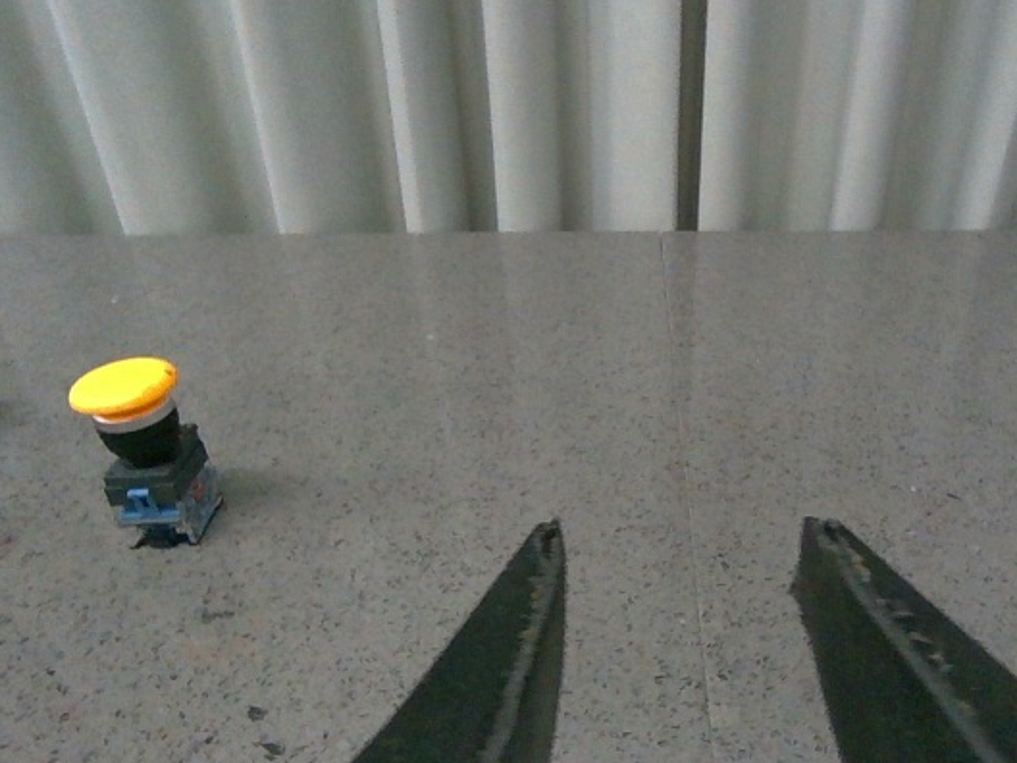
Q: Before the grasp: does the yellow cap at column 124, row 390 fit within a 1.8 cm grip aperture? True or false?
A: false
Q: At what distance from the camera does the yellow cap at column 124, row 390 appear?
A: 11.7 in
